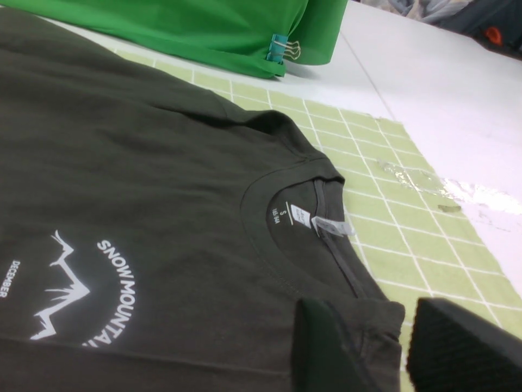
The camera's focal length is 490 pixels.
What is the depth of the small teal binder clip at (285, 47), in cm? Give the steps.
Physical size ≈ 3.1 cm
Endpoints: (281, 63), (288, 37)
Apparent size = sqrt((288 - 281)^2 + (63 - 37)^2) = 27 px
Distance from the camera = focal length * physical size / apparent size = 490 * 3.1 / 27 = 56.3 cm
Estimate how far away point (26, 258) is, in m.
0.282
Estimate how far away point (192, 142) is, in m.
0.426
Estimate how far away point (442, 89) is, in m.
0.721
